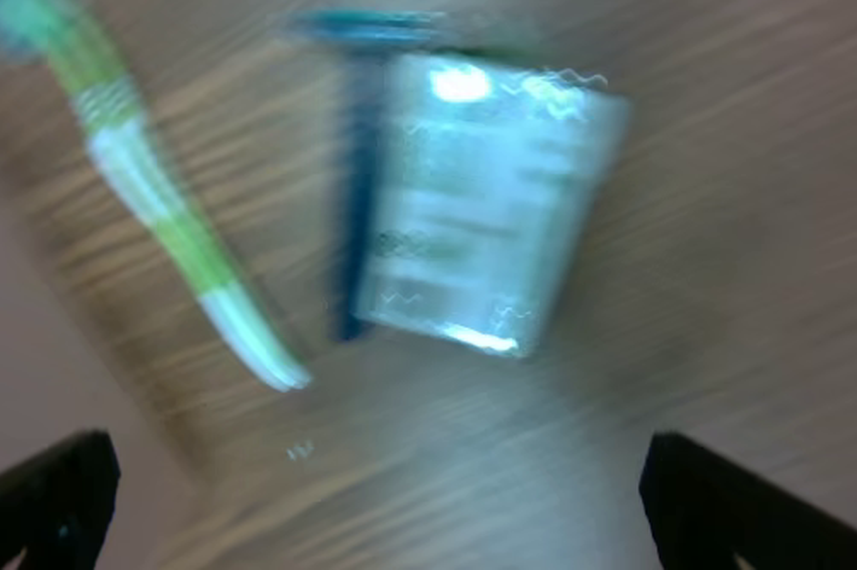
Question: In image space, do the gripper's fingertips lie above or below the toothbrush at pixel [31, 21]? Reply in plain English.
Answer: The gripper's fingertips appear below the toothbrush at pixel [31, 21] in the frame.

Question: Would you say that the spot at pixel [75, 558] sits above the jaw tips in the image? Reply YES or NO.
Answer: NO.

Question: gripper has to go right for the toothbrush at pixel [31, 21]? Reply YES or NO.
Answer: NO

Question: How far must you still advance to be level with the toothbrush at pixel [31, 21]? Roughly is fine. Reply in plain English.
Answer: The forward offset of the toothbrush at pixel [31, 21] from the gripper's fingertips along the tool axis is 0.14 m.

